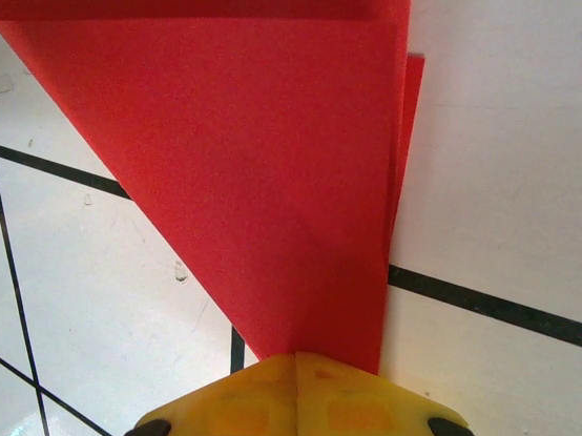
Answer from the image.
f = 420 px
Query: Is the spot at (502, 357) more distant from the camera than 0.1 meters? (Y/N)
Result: N
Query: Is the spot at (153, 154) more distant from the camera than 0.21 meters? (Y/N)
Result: N
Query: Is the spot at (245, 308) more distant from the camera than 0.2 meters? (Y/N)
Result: N
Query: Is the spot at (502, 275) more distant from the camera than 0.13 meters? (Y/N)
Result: N
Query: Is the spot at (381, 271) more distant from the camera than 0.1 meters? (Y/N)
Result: N
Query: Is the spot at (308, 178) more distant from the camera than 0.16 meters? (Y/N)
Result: N
